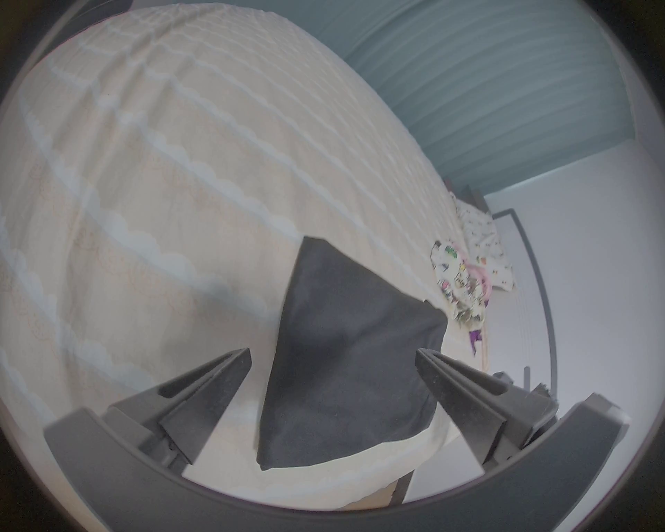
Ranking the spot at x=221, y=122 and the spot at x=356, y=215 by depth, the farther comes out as the spot at x=356, y=215.
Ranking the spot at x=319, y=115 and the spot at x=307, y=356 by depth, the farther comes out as the spot at x=319, y=115.
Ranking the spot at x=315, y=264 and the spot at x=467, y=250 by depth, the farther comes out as the spot at x=467, y=250.
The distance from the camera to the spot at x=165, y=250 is 93 mm.
